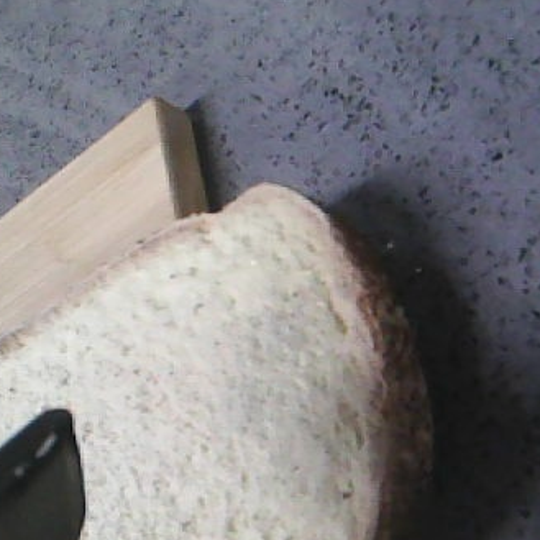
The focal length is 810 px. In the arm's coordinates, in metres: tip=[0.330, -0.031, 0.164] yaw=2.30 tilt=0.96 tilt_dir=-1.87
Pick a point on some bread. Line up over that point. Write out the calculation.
Bread: pixel (235, 366)
Where the gripper would land: (524, 496)
Gap right in the image ≈ -0.049 m
Gap up in the image ≈ 0.029 m
Image right, in the arm's axes = (cos(yaw), sin(yaw)) = (cos(2.30), sin(2.30)) = (-0.666, 0.746)
Image up, in the arm's axes = (-sin(yaw), cos(yaw)) = (-0.746, -0.666)
Move = gap right · image right + gap up · image up = -0.049 · (-0.666, 0.746) + 0.029 · (-0.746, -0.666) = (0.011, -0.056) m
Target = tip + move = (0.330, -0.031) + (0.011, -0.056) = (0.341, -0.087) m
Length of the move = √(0.011² + (-0.056)²) = 0.057 m
Already lined up (within 0.02 m)? 0.057 ≥ 0.02, so no
